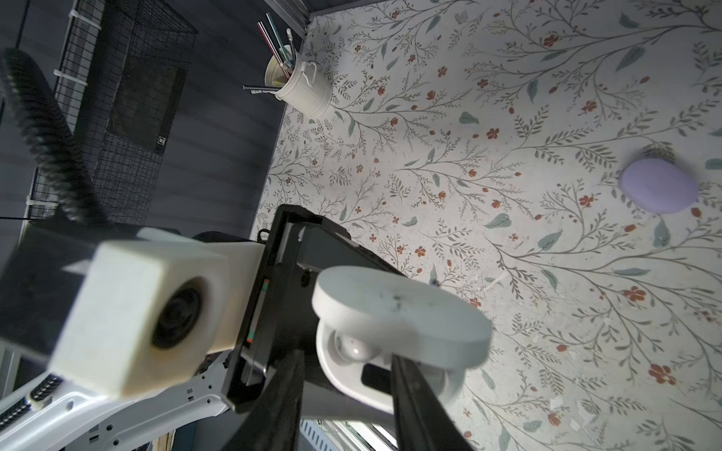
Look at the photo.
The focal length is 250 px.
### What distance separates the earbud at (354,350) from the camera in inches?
4 inches

